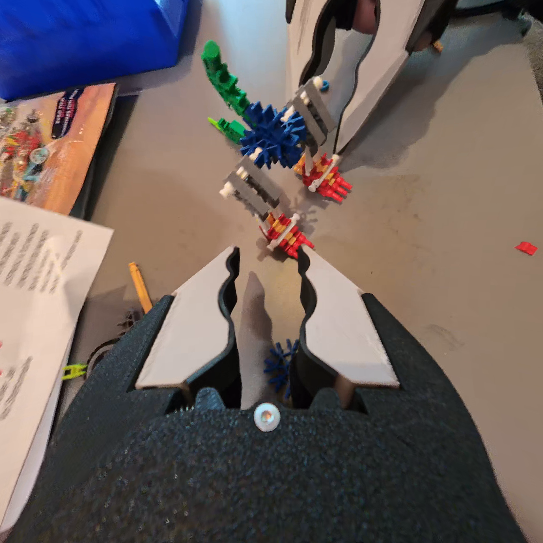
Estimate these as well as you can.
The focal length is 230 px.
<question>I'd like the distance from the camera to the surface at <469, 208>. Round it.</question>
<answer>17 cm</answer>
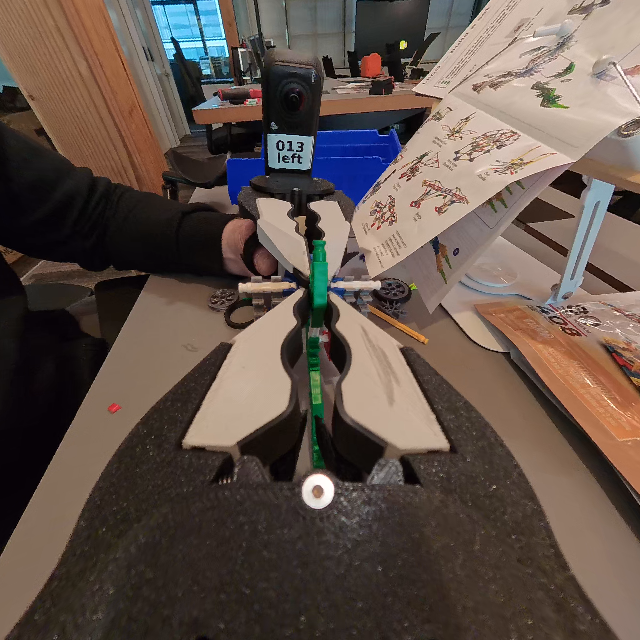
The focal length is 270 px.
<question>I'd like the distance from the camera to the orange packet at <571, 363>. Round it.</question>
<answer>22 cm</answer>
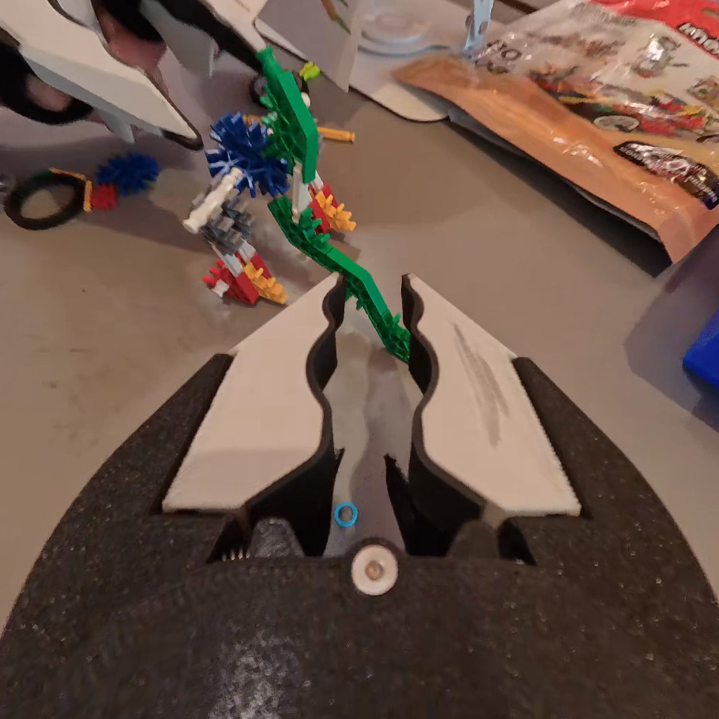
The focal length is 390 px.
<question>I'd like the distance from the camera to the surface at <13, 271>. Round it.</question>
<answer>23 cm</answer>
